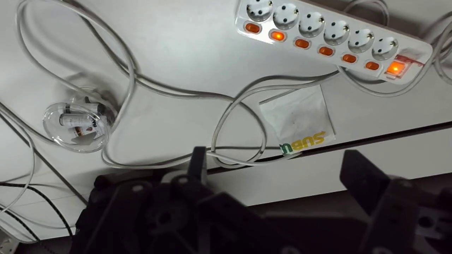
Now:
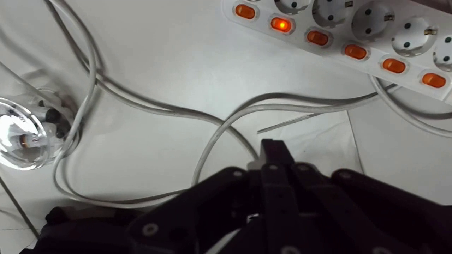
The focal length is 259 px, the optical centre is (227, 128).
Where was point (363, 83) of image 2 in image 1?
[330, 65]
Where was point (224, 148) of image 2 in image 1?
[235, 117]
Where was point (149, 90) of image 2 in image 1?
[175, 81]
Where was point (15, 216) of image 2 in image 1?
[61, 187]
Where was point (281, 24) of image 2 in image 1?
[278, 36]
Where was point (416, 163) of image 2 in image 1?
[363, 112]
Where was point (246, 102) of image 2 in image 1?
[250, 83]
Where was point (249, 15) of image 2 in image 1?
[256, 30]
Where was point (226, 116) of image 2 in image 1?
[235, 94]
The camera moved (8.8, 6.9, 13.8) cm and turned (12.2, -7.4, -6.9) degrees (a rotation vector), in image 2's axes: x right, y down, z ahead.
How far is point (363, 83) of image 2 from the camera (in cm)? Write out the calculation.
Same point in image 1: (330, 65)
Lens distortion: small
Corrected for the turn = (330, 65) rotated by (-12.2, 7.4, 6.9) degrees = (372, 134)
Shift in y = 134 − 83 = 51 px
Pixels from centre = 134 − 128 = 6 px
Depth = (focal length × move down − pixels from centre × move ahead) / shift = (259 × 6.9 − 6 × 13.8) / 51 = (1787.1 − 82.8) / 51 = 1704.3 / 51 = 33.4 cm
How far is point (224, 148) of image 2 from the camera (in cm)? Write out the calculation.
Same point in image 1: (235, 117)
Lens distortion: small
Corrected for the turn = (235, 117) rotated by (-12.2, 7.4, 6.9) degrees = (267, 176)
Shift in x = 267 − 224 = 43 px
Pixels from centre = 267 − 227 = 40 px
Depth = (focal length × move right − pixels from centre × move ahead) / shift = (259 × 8.8 − 40 × 13.8) / 43 = (2279.2 − 552) / 43 = 1727.2 / 43 = 40.2 cm
